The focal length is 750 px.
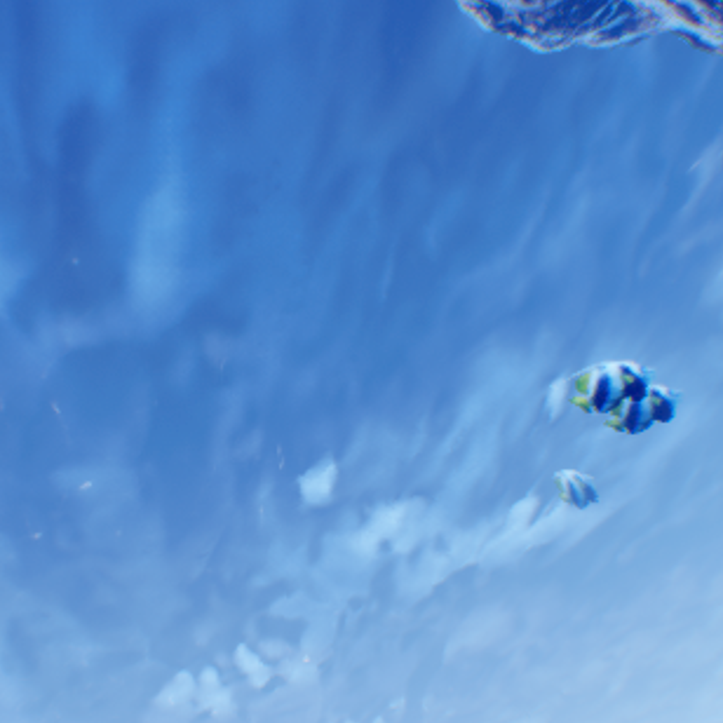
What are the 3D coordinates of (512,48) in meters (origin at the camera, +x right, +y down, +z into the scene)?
(1.77, -3.82, 10.18)

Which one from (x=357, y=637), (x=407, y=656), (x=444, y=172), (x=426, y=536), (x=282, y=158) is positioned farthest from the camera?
(x=407, y=656)

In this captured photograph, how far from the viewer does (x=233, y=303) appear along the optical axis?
35.0ft

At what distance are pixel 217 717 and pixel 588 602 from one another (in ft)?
36.1

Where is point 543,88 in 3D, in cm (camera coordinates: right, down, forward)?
(226, -350, 1075)

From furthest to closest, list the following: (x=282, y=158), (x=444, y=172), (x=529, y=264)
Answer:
1. (x=529, y=264)
2. (x=444, y=172)
3. (x=282, y=158)

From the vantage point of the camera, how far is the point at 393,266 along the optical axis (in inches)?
453

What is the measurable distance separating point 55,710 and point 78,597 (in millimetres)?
4070

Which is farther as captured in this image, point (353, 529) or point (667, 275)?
point (353, 529)

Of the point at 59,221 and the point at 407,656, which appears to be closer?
the point at 59,221

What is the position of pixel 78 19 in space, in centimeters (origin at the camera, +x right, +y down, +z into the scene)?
(-293, -347, 772)

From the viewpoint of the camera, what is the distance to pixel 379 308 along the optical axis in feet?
39.0

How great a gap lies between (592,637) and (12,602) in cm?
1821

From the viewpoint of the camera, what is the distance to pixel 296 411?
12.5 metres

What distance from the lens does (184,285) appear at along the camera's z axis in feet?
33.2

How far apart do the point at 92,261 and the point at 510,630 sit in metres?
16.8

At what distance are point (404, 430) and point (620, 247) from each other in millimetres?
4621

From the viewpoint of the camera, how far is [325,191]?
1022cm

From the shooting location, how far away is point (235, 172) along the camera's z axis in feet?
31.1

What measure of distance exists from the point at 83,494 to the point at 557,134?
888 centimetres

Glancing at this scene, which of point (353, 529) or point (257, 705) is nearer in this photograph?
point (353, 529)

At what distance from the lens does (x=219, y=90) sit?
28.9 feet

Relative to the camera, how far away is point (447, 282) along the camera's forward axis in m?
12.2
